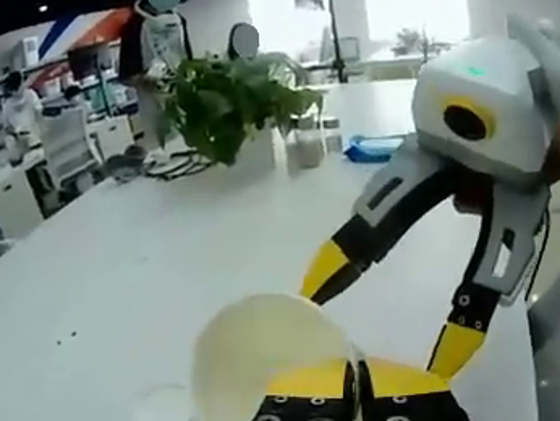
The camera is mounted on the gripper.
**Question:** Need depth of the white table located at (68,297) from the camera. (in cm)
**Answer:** Somewhere near 53.7 centimetres.

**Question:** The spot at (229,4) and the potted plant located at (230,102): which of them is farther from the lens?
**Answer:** The spot at (229,4), by depth.

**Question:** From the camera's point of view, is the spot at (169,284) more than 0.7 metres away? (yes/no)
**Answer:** No

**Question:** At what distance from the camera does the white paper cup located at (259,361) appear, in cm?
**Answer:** Roughly 13.3 centimetres from the viewpoint.

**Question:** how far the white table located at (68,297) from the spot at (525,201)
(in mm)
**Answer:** They're about 676 millimetres apart.

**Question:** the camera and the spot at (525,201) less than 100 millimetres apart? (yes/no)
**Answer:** No

